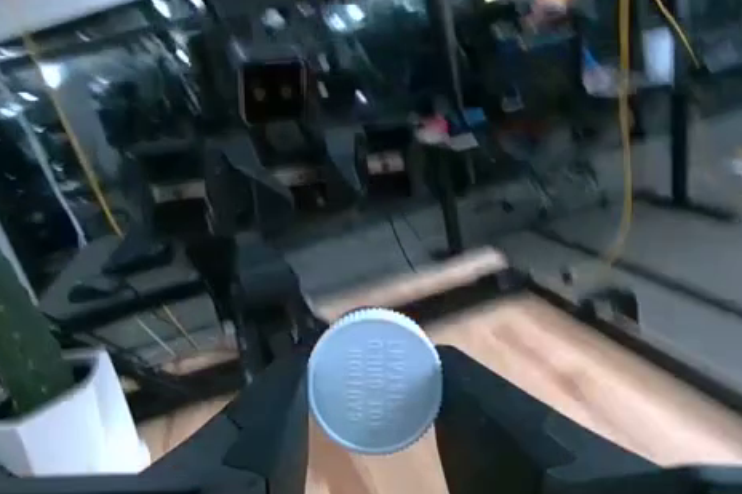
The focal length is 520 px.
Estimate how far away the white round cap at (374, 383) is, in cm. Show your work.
Actual span: about 2.6 cm
Edges: (374, 309), (374, 453)
Span in the image = 453 - 309 = 144 px
Depth = focal length * actual span / span in the image = 520 * 2.6 / 144 = 9.4 cm
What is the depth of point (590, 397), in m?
0.525
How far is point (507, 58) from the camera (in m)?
2.188
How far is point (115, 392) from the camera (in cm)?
56.0
